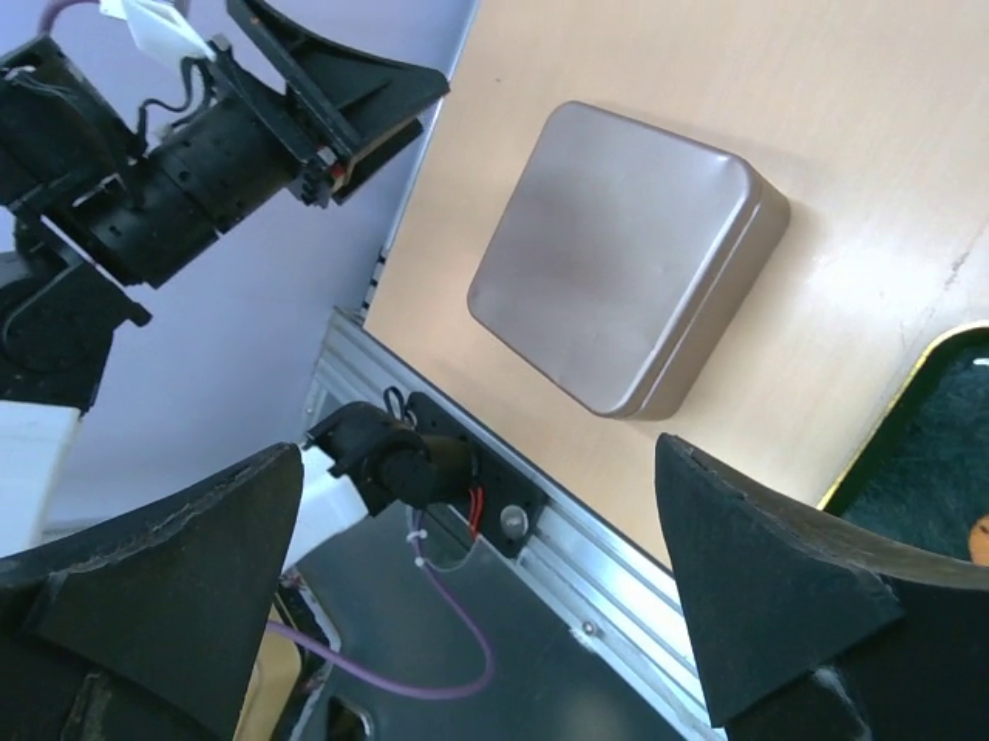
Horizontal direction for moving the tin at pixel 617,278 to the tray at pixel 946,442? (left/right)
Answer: right
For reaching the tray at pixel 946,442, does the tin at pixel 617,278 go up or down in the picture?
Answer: down
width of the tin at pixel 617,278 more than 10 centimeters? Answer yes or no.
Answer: yes
